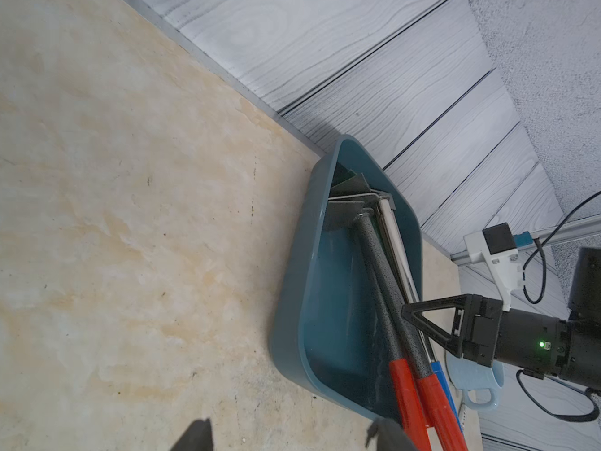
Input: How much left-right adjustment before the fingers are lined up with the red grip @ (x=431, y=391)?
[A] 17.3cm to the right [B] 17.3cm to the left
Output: A
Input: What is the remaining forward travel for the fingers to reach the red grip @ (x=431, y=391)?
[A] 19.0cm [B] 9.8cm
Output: A
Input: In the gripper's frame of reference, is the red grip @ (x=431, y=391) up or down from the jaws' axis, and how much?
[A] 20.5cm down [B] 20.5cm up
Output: A
